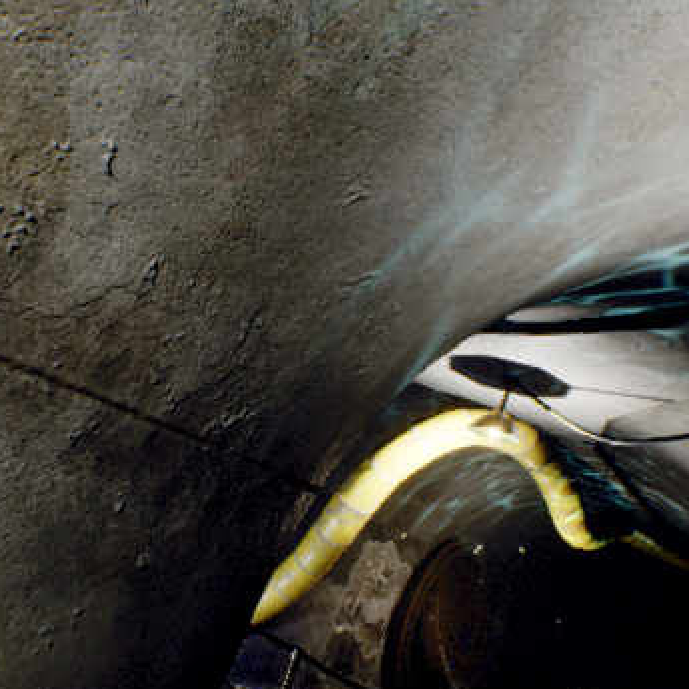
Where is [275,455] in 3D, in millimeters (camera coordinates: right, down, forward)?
(-198, 317, 1763)

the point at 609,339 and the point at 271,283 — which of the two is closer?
the point at 271,283

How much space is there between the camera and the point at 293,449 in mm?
1832

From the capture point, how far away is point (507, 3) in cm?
132

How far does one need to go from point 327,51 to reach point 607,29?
629 mm

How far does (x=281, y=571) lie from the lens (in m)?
6.97

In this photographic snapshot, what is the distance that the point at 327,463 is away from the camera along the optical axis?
2.17 metres

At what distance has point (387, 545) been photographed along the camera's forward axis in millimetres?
9385

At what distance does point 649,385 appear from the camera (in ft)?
15.9

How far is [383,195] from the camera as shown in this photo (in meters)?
1.48

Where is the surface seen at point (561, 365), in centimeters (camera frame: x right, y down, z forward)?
(154, 20, 500)

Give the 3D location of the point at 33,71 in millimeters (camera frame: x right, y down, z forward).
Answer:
(-440, -378, 900)

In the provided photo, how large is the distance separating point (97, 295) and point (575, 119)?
1167mm

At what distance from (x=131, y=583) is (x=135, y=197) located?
90cm

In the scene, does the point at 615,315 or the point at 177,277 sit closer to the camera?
the point at 177,277

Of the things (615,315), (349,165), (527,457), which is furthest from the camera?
(527,457)

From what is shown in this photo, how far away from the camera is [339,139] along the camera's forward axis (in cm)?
132

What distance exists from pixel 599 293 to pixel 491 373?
226 cm

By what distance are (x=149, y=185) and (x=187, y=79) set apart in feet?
0.57

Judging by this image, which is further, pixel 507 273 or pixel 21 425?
pixel 507 273

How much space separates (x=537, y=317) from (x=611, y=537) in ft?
23.8

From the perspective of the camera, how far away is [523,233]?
6.32 ft

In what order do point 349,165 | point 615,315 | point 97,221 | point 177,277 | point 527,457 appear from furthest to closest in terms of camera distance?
point 527,457
point 615,315
point 349,165
point 177,277
point 97,221
